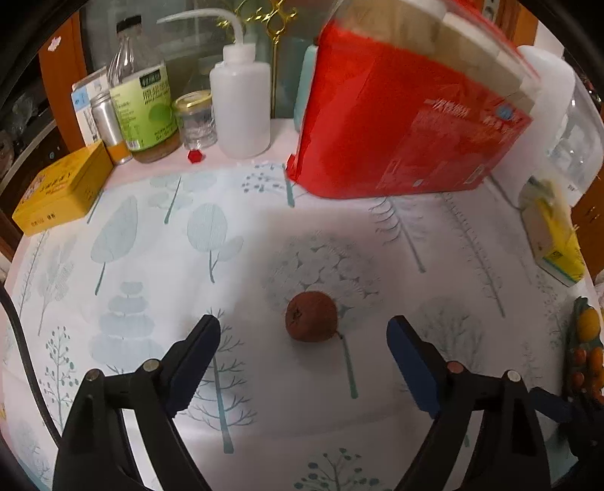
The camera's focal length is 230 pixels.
(1) If someone named the wrong side of the red pack near (422, 98) for the small brown fruit near (311, 314) from the camera's view, which side would a correction say: left or right?
Solution: Left
(2) Would 'it's to the left of the small brown fruit near (311, 314)' be a correct hint for locating the red pack near (422, 98) in this photo?
Solution: No
(3) Ranked by vertical place in the image, with rank 1 nearest the top edge, which of the small brown fruit near (311, 314) or the red pack near (422, 98) has the lower-numbered rank?
Solution: The red pack
(4) As a diptych made by cutting this image in two, which panel shows the part of the tree-print cloth near (118, 283), left or right?
Solution: Left
